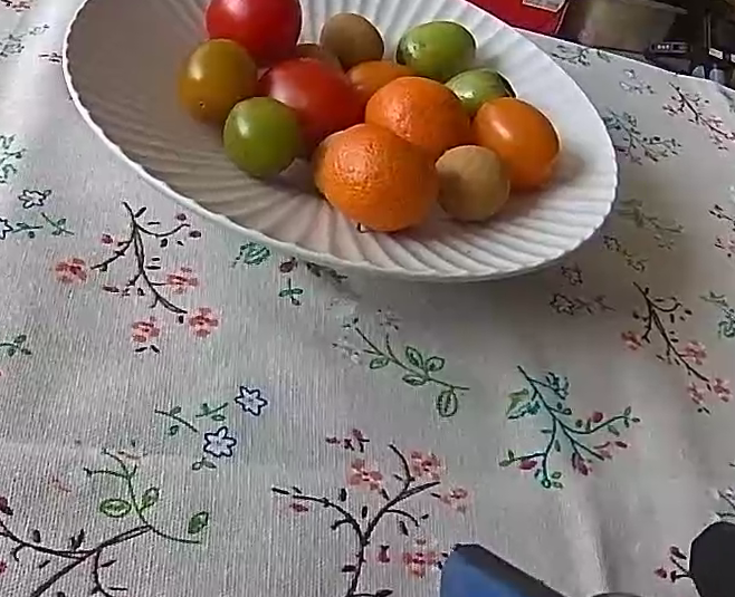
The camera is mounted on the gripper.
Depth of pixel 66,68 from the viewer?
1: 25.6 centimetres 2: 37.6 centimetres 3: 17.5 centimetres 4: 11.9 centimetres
1
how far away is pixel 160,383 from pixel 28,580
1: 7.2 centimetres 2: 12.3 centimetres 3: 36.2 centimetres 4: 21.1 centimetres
1
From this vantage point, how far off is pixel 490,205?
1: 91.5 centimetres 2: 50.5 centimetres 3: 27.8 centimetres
3
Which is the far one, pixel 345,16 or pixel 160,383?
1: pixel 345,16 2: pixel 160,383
1
